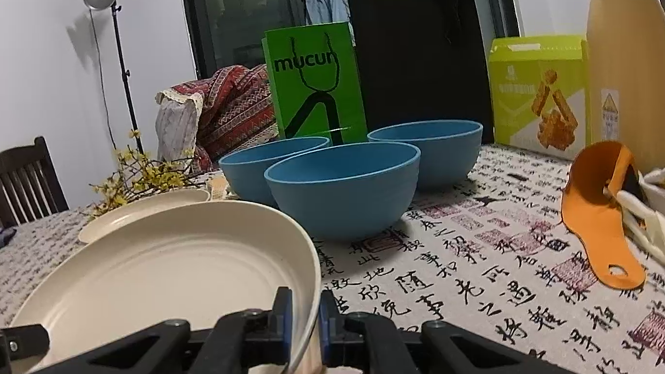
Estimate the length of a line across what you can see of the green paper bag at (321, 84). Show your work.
True size ~ 17.7 cm
Edge pixels: (271, 93), (358, 78)
Size in pixels = sqrt((358 - 271)**2 + (93 - 78)**2) = 88 px
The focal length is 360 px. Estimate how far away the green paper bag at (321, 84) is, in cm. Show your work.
Distance from the camera = focal length * true size / size in pixels = 360 * 17.7 / 88 = 72.4 cm
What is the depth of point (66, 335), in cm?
16.6
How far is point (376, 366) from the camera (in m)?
0.07
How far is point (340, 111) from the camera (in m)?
0.71
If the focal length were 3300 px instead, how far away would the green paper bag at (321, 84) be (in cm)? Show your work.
Distance from the camera = focal length * true size / size in pixels = 3300 * 17.7 / 88 = 663.8 cm
